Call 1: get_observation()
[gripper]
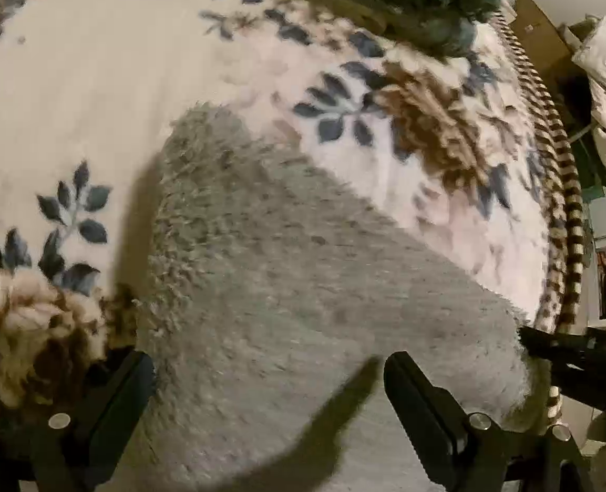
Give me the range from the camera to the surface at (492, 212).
291 millimetres
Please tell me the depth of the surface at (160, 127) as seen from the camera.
171 millimetres
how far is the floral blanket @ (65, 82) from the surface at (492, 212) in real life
385 millimetres
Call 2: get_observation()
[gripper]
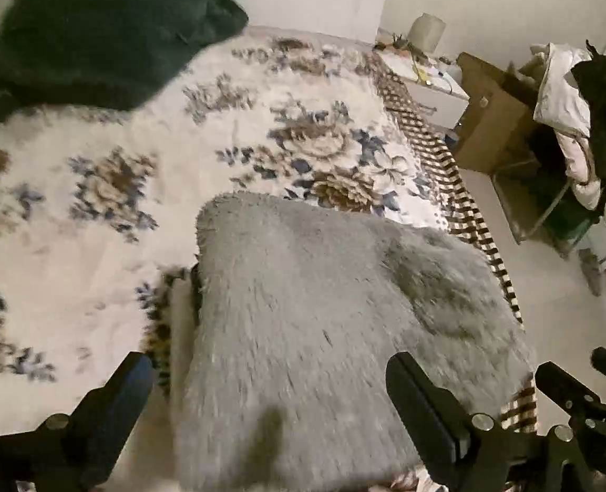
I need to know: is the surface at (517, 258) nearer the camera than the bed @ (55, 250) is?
No
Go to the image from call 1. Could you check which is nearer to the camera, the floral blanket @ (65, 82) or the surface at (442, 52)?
The floral blanket @ (65, 82)
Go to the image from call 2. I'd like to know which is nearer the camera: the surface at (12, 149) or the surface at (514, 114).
The surface at (12, 149)
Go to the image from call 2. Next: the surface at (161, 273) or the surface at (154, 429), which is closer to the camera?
The surface at (154, 429)
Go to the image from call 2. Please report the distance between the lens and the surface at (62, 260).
406 millimetres
